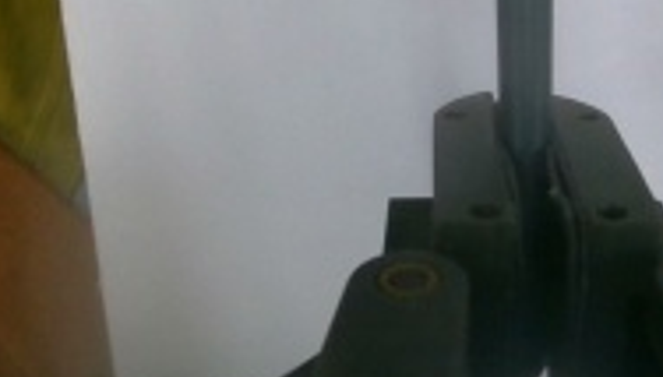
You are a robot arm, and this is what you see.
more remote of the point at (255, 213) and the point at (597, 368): The point at (255, 213).
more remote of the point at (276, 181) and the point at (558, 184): The point at (276, 181).
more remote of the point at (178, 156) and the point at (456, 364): The point at (178, 156).
